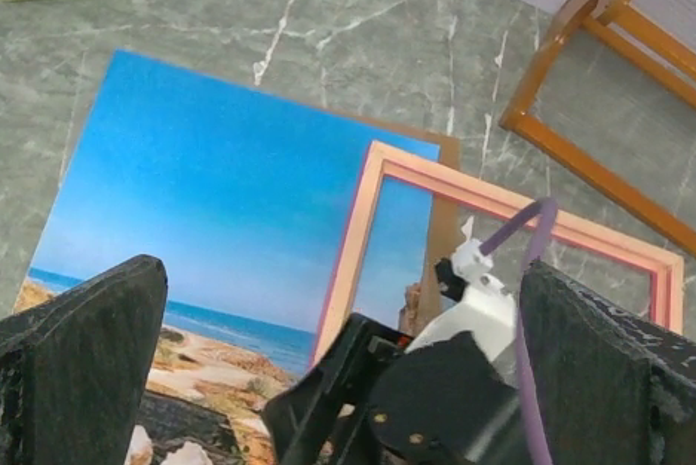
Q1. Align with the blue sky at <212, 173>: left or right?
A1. left

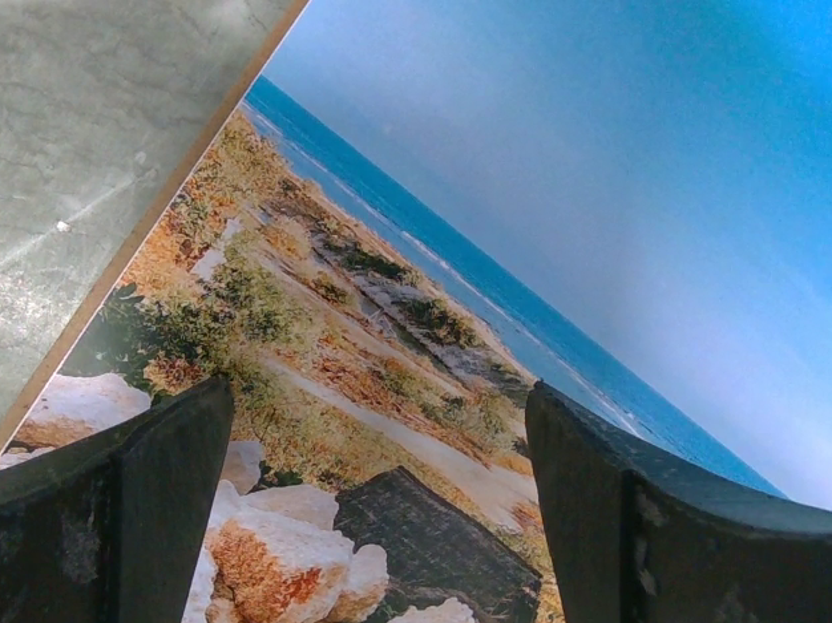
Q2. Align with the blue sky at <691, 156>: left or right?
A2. right

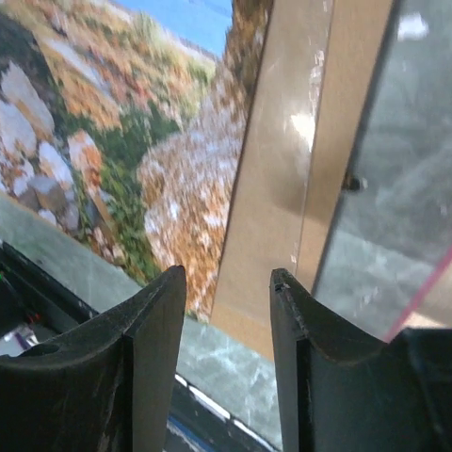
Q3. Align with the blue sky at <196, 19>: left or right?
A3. left

